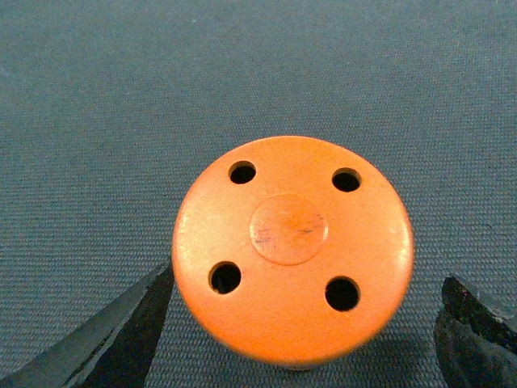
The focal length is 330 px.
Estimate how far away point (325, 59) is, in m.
0.210
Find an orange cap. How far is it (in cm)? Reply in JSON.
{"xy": [292, 251], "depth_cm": 6.8}
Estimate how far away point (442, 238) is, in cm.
13.9
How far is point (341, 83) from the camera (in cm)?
19.5
